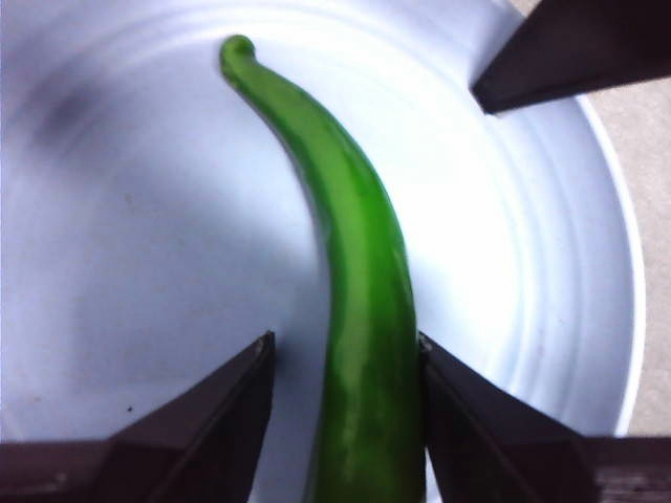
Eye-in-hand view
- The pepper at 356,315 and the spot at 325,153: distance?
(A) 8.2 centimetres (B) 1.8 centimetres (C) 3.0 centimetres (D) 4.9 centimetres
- D
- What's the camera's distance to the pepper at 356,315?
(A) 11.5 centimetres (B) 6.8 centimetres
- A
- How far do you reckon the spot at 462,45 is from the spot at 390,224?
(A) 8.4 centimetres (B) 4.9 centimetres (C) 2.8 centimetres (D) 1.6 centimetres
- A
